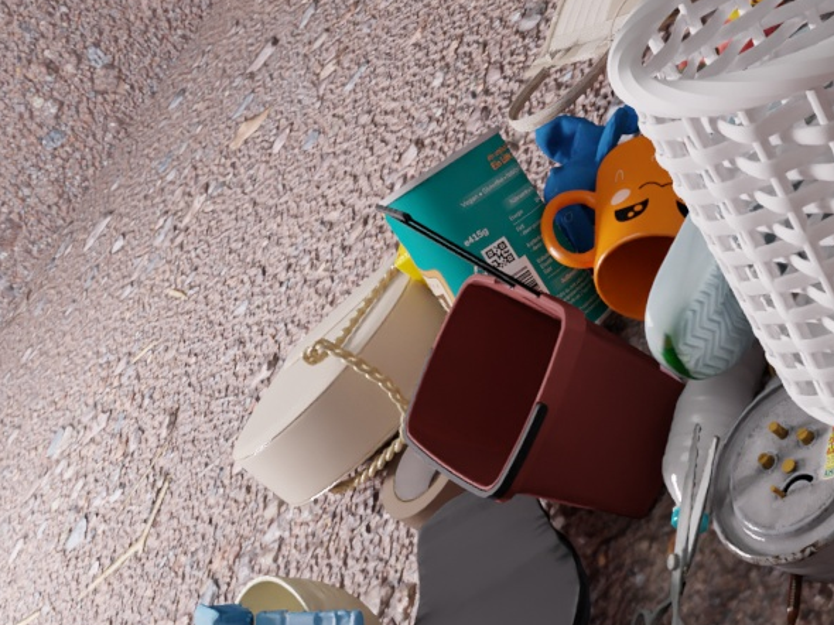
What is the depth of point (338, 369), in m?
0.98
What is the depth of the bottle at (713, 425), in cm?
72.3
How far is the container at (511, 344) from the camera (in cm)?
75.0
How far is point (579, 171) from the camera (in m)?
0.92
